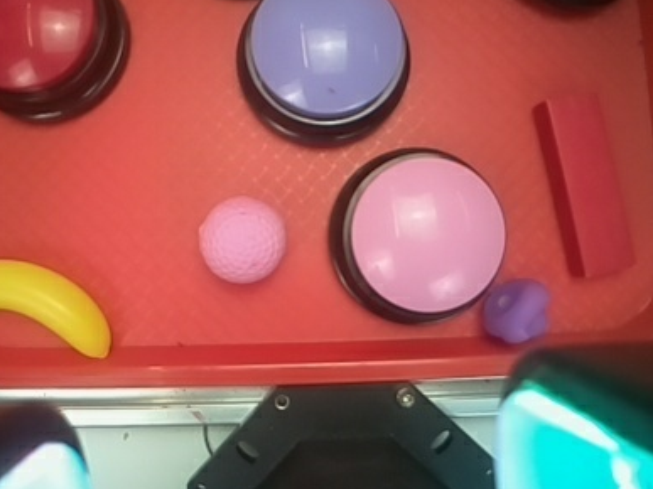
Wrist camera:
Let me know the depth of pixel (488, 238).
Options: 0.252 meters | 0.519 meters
0.252 meters

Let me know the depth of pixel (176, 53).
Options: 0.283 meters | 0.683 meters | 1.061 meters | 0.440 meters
0.283 meters

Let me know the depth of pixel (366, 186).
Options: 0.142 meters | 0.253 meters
0.253 meters

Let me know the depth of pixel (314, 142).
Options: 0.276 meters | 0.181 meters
0.276 meters

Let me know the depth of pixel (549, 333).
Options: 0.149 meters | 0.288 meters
0.288 meters

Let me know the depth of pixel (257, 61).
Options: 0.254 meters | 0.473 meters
0.254 meters

